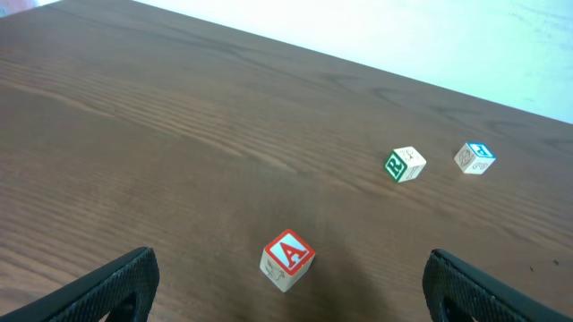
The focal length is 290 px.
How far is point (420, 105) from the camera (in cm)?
49.7
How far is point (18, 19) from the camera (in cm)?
45.6
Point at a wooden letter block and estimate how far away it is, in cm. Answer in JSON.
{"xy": [474, 157], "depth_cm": 36.5}
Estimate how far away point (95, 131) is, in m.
0.313
